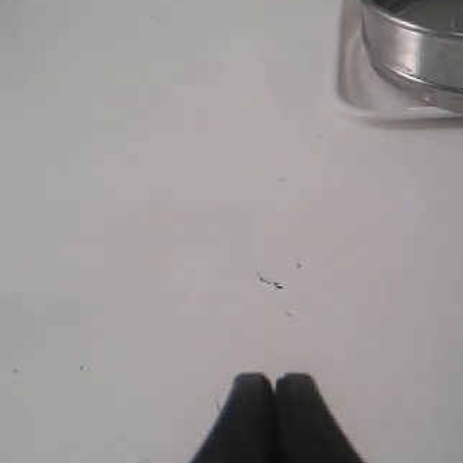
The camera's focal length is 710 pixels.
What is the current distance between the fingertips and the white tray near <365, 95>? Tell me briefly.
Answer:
Straight-line range from the fingertips to the white tray near <365, 95>: 13.4 in.
